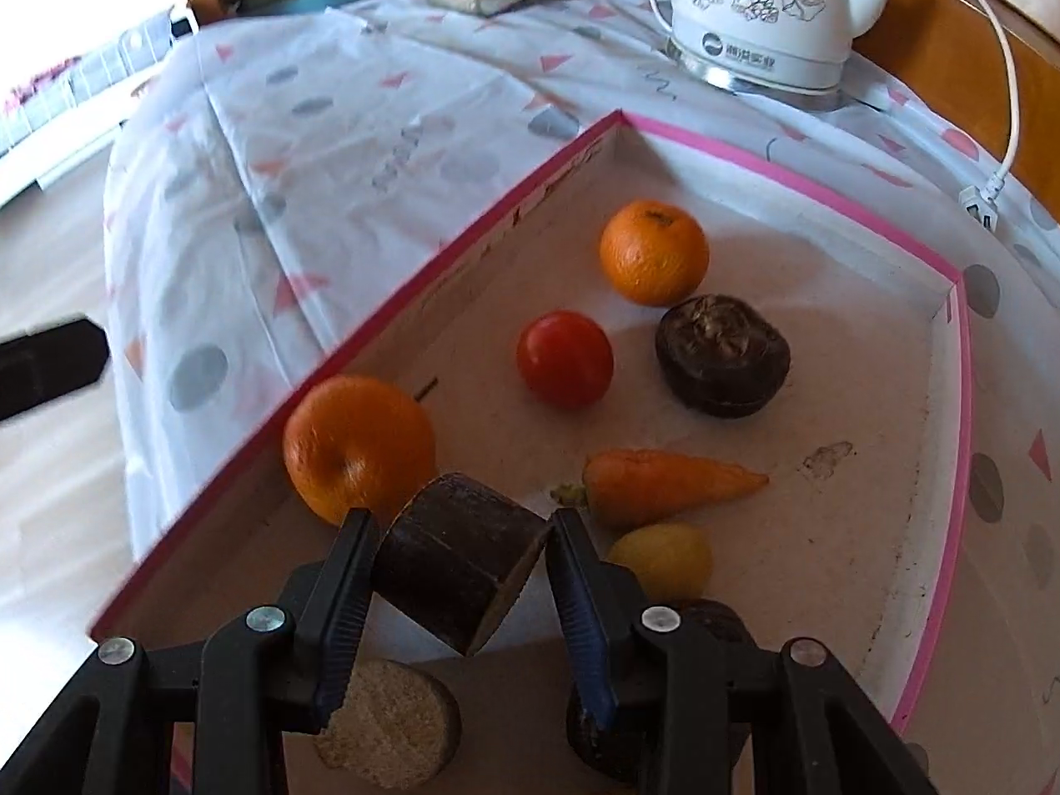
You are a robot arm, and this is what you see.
[request] For someone facing the camera, would it be right to tell them the tomato located at (x=566, y=364) is on their left compared to the white kettle?
[reply] no
[request] If the large orange located at (x=358, y=444) and the carrot traded places in a tray, with the large orange located at (x=358, y=444) moving to where the carrot is, which way in the image would the large orange located at (x=358, y=444) move, left or right?
[reply] right
[request] Viewing this image upside down (turned, not mirrored), which side of the carrot is the large orange located at (x=358, y=444) on, left or right?
[reply] right
[request] Plotting raw top-origin pixel (x, y) centers on a standard y-up chart, which point sits nearer the chart's top, the white kettle or the carrot?
[reply] the carrot
[request] Sorting the image centre and the pink-edged tray located at (x=845, y=553) by x ascending, which comes first, the centre or the object?
[reply] the centre
[request] If a gripper meant to grasp the rightmost of the white kettle or the tomato located at (x=566, y=364) in the image slipped onto the other one, which did it end up grasping?
[reply] the tomato
